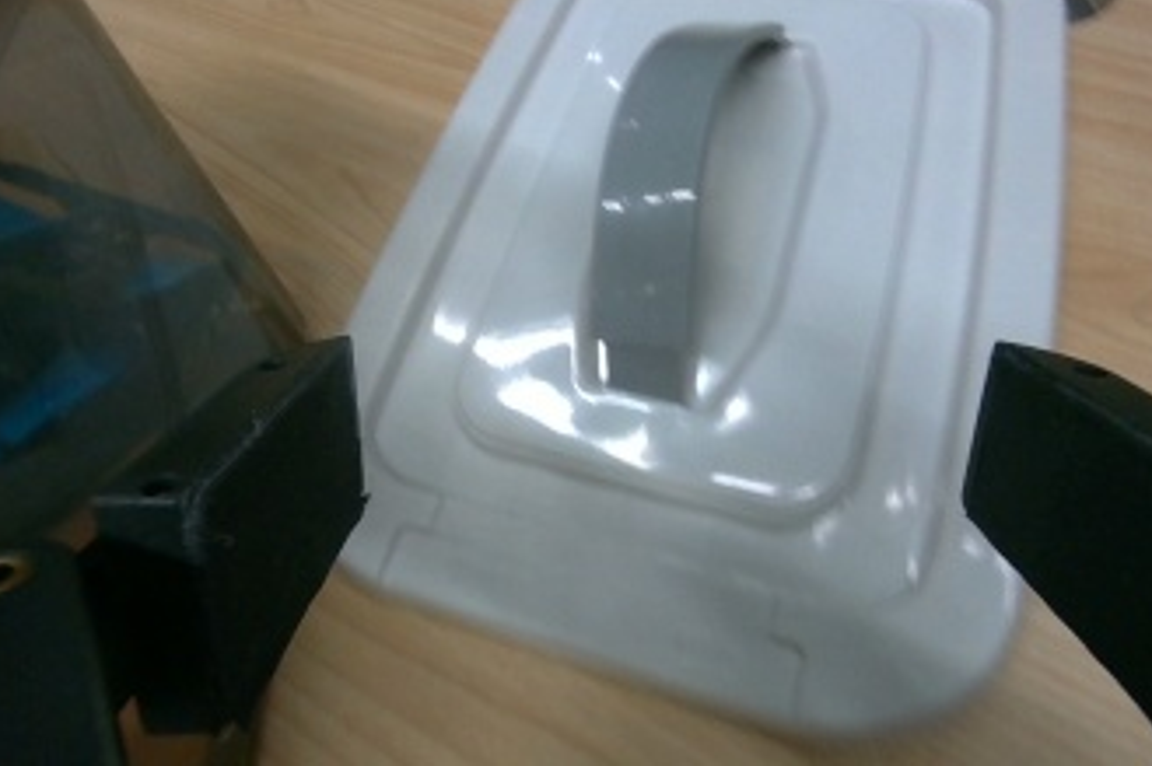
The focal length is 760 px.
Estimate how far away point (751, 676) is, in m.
0.16
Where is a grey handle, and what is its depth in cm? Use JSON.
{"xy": [642, 278], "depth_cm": 17.0}
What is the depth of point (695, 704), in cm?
16.0
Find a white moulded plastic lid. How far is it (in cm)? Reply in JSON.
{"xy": [719, 540], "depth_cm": 16.8}
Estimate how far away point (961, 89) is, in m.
0.21
